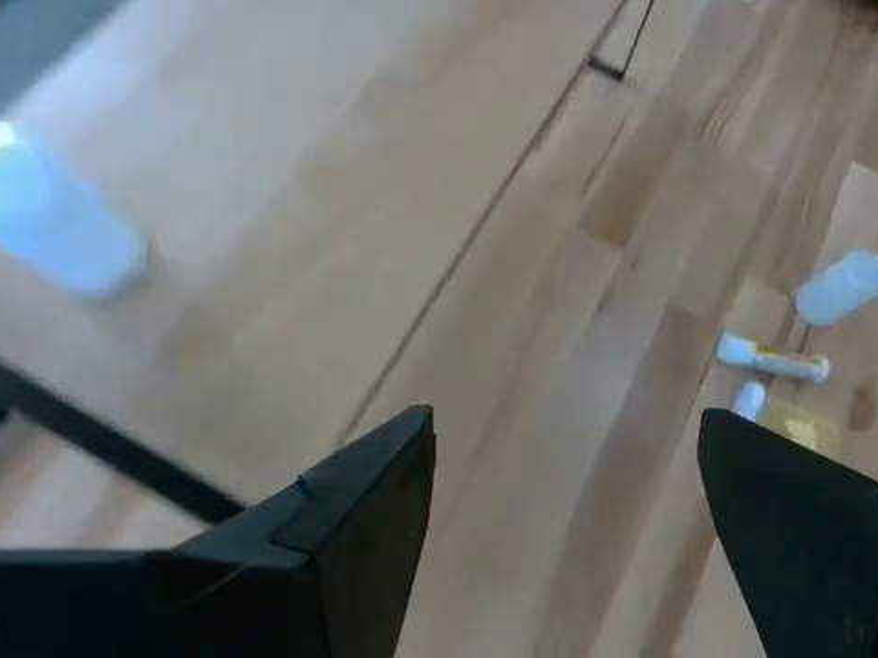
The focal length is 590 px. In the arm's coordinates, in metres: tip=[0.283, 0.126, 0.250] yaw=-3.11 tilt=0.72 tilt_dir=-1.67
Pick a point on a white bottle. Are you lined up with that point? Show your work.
White bottle: pixel (11, 189)
Going straight down, the gripper lands at: (494, 522)
Error right in the image ≈ -0.158 m
Error up in the image ≈ 0.081 m
Image right, in the arm's axes = (cos(yaw), sin(yaw)) = (cos(-3.11), sin(-3.11)) = (-1.000, -0.032)
Image up, in the arm's axes = (-sin(yaw), cos(yaw)) = (0.032, -1.000)
Move = error right × image right + error up × image up = -0.158 × (-1.000, -0.032) + 0.081 × (0.032, -1.000) = (0.161, -0.076) m
New position = tip + move = (0.283, 0.126) + (0.161, -0.076) = (0.444, 0.050) m
Length of the move = √(0.161² + (-0.076)²) = 0.178 m
Lined up (within 0.02 m)? 0.178 ≥ 0.02, so no
